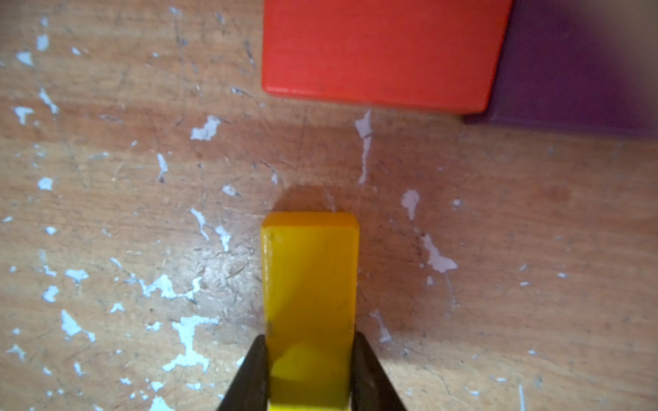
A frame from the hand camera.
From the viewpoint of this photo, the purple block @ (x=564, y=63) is 7 centimetres away.
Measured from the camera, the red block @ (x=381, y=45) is 6 centimetres away.
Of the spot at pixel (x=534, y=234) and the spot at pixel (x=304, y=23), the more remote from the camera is the spot at pixel (x=534, y=234).
